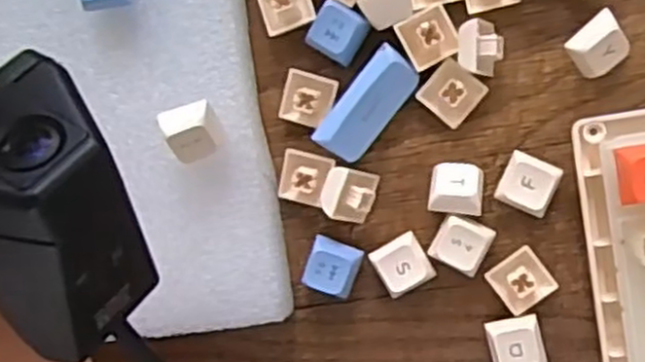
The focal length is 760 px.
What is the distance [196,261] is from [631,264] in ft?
0.476

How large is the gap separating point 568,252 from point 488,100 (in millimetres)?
60

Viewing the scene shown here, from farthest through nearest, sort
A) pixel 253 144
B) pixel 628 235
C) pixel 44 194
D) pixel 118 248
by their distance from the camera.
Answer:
pixel 253 144 → pixel 628 235 → pixel 118 248 → pixel 44 194

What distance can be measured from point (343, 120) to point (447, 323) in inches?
3.25

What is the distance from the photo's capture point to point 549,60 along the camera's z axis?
0.261 meters

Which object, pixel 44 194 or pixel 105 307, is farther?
pixel 105 307

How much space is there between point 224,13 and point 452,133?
9.0 centimetres

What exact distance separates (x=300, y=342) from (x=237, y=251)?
45 millimetres

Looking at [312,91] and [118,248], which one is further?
[312,91]

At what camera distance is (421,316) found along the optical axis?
27.7cm

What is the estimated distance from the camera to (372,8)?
0.258 metres

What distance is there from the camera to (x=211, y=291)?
0.878 feet

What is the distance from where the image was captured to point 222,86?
0.855ft

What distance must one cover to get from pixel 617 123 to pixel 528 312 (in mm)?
71

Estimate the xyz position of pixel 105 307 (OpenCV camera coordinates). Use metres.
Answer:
(-0.047, 0.027, 0.167)

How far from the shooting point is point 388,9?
258 millimetres

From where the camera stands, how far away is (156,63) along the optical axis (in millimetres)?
265

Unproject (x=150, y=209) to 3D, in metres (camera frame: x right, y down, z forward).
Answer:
(-0.060, 0.010, 0.269)

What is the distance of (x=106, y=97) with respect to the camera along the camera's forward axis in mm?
272

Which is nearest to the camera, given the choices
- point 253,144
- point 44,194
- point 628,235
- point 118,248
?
point 44,194

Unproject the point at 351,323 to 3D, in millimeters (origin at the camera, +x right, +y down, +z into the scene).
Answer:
(11, 52, 281)

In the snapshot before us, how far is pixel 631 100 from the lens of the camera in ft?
0.844
